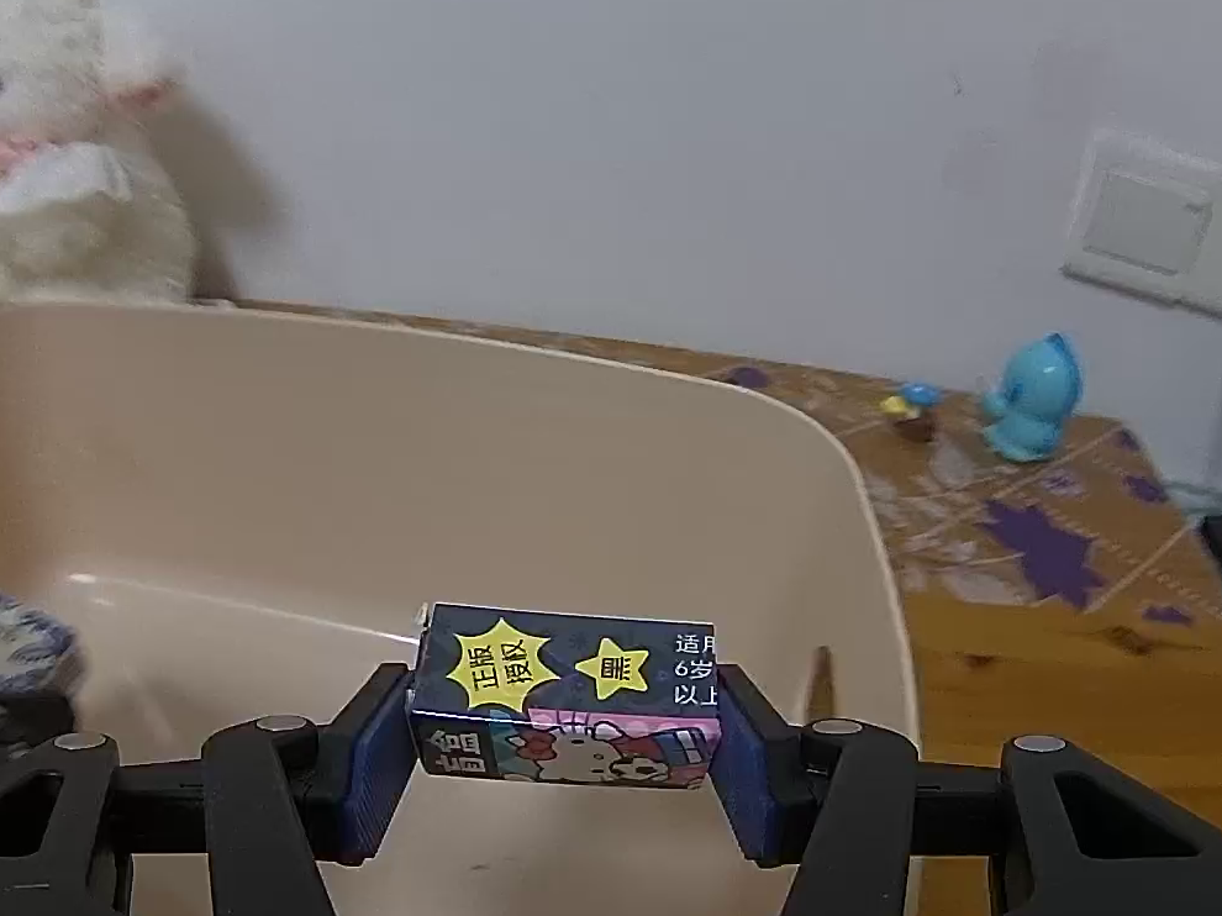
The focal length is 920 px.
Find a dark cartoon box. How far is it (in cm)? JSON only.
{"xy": [567, 710], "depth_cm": 12.7}
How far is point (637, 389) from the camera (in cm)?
26.3
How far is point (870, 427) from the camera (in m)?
0.482
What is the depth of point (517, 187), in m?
0.497
